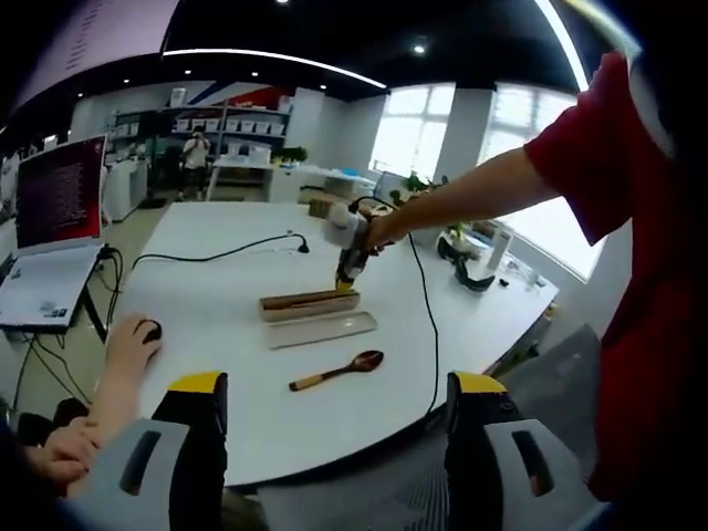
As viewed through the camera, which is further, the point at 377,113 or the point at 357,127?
the point at 357,127

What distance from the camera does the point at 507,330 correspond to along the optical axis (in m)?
0.601

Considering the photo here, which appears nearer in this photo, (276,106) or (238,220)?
(238,220)

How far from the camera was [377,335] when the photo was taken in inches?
18.94

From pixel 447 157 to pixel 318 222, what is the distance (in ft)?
9.053

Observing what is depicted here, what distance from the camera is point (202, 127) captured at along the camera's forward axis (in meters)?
4.003

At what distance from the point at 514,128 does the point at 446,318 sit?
9.386 feet

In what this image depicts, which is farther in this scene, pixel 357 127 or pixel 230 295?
pixel 357 127

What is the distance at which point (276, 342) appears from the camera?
1.314 ft

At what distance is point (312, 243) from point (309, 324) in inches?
16.55

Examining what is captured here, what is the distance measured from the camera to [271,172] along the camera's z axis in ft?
9.948

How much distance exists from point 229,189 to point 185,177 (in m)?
1.000

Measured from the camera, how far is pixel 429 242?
3.668 ft

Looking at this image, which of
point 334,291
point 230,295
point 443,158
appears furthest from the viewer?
point 443,158

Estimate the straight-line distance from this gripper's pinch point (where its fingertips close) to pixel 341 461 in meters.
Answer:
0.239

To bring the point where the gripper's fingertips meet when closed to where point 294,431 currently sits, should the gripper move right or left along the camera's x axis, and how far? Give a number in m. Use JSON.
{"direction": "left", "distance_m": 0.069}

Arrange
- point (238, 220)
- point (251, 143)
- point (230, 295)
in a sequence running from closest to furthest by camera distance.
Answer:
point (230, 295)
point (238, 220)
point (251, 143)

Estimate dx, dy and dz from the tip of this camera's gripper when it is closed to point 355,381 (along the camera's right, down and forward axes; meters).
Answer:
(0.017, 0.139, 0.241)

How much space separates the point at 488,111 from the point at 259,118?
15.809 ft

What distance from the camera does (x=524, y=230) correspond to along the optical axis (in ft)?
6.681

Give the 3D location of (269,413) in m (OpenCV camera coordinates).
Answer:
(-0.111, 0.206, 0.276)

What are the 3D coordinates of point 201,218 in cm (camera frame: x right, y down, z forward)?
(-59.9, -20.7, 81.9)

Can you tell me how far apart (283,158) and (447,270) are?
3.187 meters

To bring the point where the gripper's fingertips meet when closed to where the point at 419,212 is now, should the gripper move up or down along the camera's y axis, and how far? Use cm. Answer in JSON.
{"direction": "up", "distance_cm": 14.7}

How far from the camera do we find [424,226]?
40.0 cm

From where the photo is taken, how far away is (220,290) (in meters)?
0.482

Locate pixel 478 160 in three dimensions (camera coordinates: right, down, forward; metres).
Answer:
(1.688, -1.387, 2.441)
